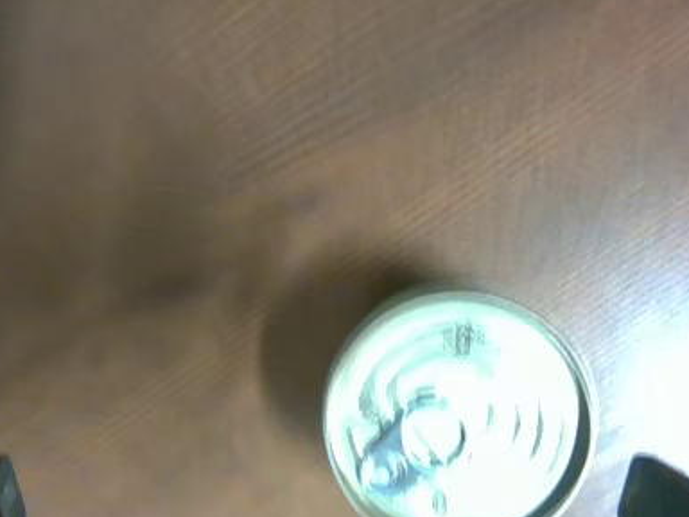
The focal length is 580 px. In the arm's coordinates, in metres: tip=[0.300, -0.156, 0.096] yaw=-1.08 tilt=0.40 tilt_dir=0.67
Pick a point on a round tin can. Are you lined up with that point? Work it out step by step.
Round tin can: pixel (462, 397)
Spot straight below the gripper: (343, 387)
Offset right in the picture ~ 0.033 m
Offset up in the picture ~ -0.003 m
Picture right, in the arm's axes = (cos(yaw), sin(yaw)) = (cos(-1.08), sin(-1.08)) = (0.471, -0.882)
Picture up, in the arm's axes = (-sin(yaw), cos(yaw)) = (0.882, 0.471)
Move = offset right * picture right + offset up * picture up = 0.033 * (0.471, -0.882) + (-0.003) * (0.882, 0.471) = (0.013, -0.031) m
Goal = tip + move = (0.300, -0.156) + (0.013, -0.031) = (0.313, -0.187) m
Distance to move = sqrt(0.013**2 + (-0.031)**2) = 0.034 m
Lined up (within 0.02 m)? 0.034 >= 0.02, so no
